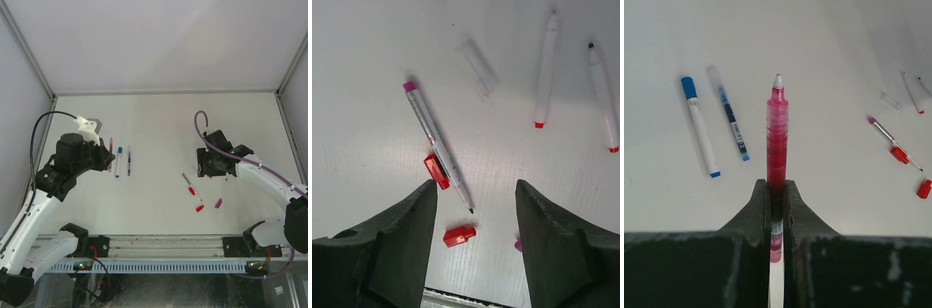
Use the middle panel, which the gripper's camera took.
**Distance the end effector must still advance to come level with the loose red cap near x=459, y=235?**
Roughly 1.4 cm ahead of the tips.

**For alignment with the loose red cap near x=459, y=235, is a rightward move of the end effector required? Reply YES or NO.**
NO

